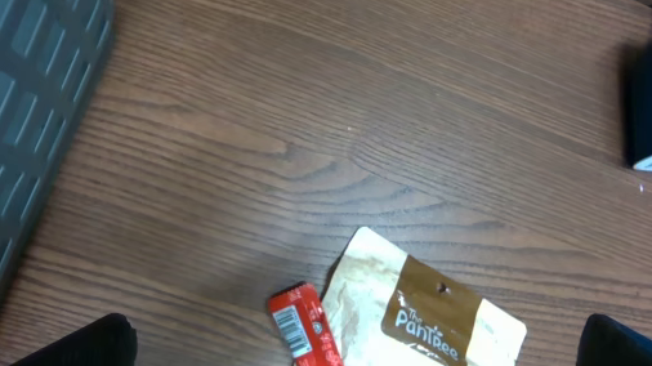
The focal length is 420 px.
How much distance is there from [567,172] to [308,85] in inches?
9.22

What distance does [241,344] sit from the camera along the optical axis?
0.954 ft

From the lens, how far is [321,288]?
0.30 metres

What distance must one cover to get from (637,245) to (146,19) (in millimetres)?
445

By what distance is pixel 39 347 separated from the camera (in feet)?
0.89

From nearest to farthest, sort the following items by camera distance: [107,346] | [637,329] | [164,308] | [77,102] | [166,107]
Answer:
[107,346] < [77,102] < [164,308] < [166,107] < [637,329]

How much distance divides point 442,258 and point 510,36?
0.21 meters

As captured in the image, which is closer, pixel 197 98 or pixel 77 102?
pixel 77 102

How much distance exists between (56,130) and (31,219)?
58 millimetres

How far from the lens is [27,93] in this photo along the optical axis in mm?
202

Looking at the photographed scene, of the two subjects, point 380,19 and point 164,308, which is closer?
point 164,308

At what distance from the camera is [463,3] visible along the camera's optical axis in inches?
14.22

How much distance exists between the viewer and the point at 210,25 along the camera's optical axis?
0.32m

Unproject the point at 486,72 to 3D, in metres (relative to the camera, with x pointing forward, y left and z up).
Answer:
(0.354, -0.138, 0.095)

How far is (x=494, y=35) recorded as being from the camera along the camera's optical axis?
361 millimetres

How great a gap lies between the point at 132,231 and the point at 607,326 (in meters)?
0.28

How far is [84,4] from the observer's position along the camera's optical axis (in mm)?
227

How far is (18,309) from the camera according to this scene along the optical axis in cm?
27.4

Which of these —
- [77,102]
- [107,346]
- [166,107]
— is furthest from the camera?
[166,107]

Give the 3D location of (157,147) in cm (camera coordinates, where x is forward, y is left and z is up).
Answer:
(30.3, 11.8, 2.5)

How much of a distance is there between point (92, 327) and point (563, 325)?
1.166 feet

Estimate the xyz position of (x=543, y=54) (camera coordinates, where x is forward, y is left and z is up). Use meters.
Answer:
(0.366, -0.196, 0.115)

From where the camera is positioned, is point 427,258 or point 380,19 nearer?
point 427,258
